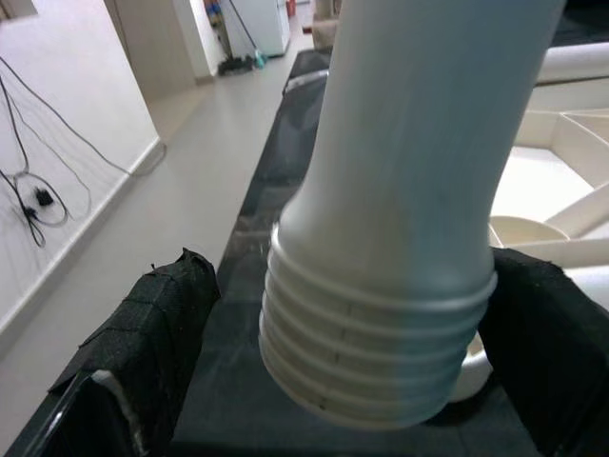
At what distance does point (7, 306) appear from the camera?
1145mm

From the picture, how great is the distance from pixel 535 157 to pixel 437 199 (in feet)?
1.076

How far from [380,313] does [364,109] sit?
0.037m

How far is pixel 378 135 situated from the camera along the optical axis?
66 mm

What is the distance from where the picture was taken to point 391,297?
0.071 metres

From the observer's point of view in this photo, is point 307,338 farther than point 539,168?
No

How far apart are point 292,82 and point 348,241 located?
0.617 meters

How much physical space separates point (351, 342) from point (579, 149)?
353 millimetres

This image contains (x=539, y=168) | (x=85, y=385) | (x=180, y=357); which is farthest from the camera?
(x=539, y=168)

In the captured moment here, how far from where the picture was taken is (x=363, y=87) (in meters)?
0.066

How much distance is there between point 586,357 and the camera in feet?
0.201

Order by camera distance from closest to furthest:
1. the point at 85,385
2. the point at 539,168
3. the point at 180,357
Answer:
the point at 85,385
the point at 180,357
the point at 539,168

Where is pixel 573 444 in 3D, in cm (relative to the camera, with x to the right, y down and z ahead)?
(4.4, 3.6, 6.4)

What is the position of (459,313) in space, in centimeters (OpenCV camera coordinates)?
(2.9, 1.7, 7.4)

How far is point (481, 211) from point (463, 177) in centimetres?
1.0

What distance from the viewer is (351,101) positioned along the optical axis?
68 mm

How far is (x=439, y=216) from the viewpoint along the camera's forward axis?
7.0 cm

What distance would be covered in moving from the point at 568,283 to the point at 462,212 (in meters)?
0.025

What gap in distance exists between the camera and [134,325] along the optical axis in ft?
0.218

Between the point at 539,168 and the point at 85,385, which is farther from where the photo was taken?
the point at 539,168

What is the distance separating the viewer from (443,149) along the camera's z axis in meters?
0.066

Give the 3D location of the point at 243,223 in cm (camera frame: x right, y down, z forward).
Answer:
(-5.7, -0.4, 33.6)
